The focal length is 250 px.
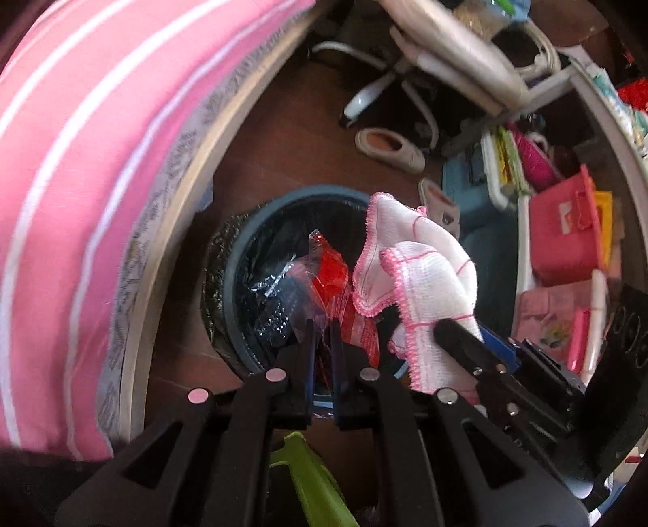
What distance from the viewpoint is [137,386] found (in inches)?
9.26

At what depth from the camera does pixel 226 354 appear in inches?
8.75

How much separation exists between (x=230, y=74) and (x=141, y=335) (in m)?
0.35

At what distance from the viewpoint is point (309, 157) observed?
0.64 m

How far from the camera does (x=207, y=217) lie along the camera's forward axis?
1.706ft

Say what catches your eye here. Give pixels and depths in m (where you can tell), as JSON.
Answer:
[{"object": "cloth", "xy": [421, 276], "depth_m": 0.141}, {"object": "pink striped bed", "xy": [81, 162]}, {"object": "round blue trash bin", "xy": [235, 284], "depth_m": 0.241}]

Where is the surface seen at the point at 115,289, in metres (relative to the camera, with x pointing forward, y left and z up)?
(0.160, 0.178, -0.021)

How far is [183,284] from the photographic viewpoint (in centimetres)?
48.2

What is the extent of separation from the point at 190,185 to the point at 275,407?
302 mm

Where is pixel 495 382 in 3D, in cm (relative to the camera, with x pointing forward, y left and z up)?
(8.9, -8.4, -5.7)

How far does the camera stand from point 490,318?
54.2 centimetres

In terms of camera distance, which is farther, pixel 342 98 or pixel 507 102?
pixel 342 98

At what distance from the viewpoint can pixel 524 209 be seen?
1.597ft

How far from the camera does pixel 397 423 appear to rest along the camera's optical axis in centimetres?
5.6

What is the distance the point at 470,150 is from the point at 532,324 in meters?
0.62

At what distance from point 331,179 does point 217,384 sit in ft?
1.93

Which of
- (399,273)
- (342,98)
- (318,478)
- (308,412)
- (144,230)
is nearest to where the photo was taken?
(308,412)

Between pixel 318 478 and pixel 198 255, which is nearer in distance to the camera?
pixel 318 478
